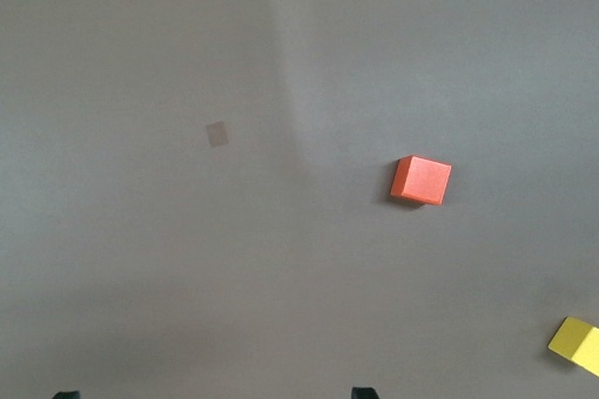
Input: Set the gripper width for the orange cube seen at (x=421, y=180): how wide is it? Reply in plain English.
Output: 5.8 centimetres or so.
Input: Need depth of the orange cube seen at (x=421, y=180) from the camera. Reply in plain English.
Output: Looks like 54.1 centimetres.
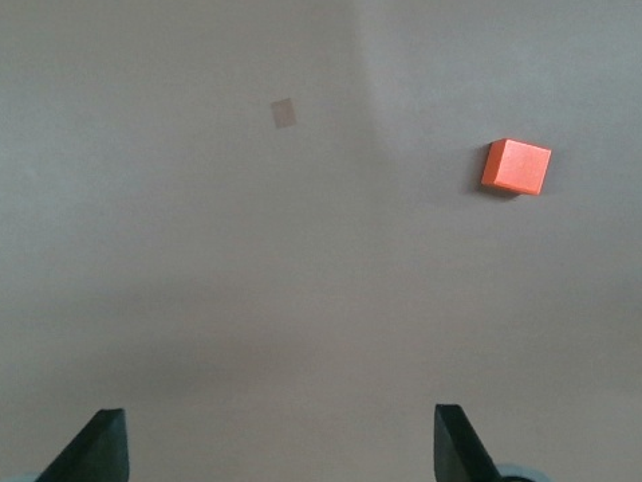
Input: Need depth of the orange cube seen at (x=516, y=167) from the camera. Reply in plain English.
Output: Looks like 54.0 centimetres.
